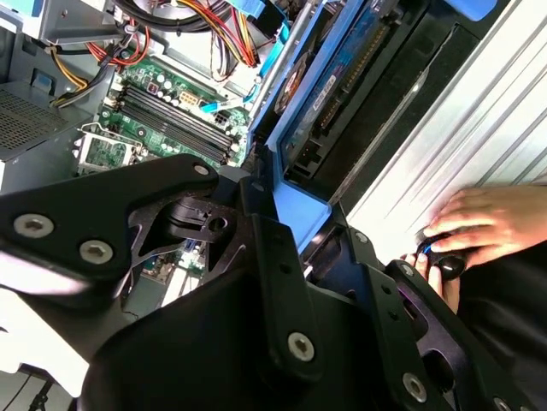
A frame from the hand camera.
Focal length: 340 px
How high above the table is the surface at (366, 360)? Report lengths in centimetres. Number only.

35.5

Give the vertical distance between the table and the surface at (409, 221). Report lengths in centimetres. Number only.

0.0

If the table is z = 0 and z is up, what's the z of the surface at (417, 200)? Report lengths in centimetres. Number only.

0.0

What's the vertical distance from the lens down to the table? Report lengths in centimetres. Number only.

40.5

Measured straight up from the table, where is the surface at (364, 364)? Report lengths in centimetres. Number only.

35.6

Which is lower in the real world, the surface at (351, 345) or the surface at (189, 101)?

surface at (189, 101)

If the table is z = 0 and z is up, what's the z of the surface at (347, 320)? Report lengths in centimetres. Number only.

34.4

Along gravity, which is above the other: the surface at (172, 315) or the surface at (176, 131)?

surface at (172, 315)

